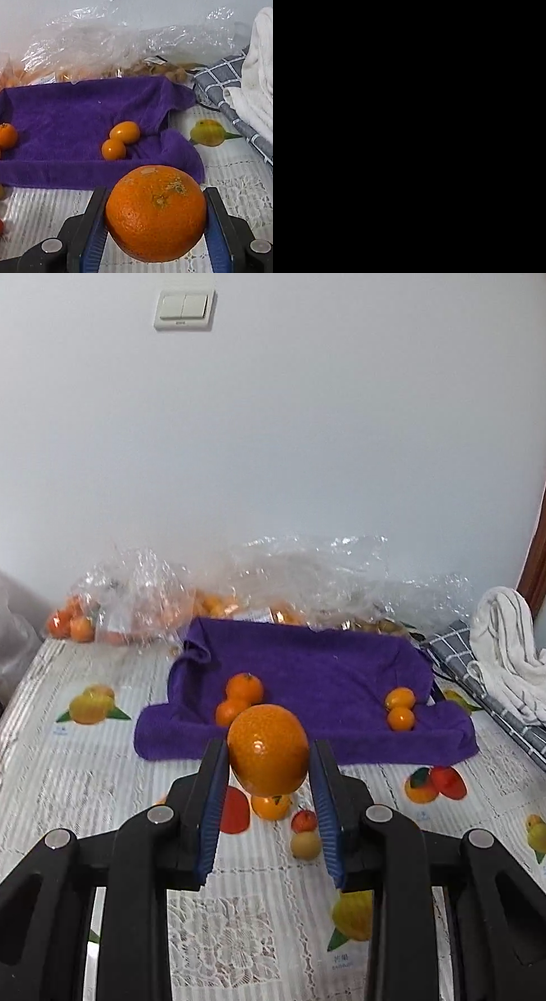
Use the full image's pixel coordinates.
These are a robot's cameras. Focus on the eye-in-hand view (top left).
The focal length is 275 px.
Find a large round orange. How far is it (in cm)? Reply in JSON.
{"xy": [156, 214], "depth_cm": 9.2}
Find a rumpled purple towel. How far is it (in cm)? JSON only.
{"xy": [79, 116], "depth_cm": 44.7}
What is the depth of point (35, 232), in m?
0.275
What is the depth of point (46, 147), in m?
0.385
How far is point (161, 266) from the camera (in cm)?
24.0
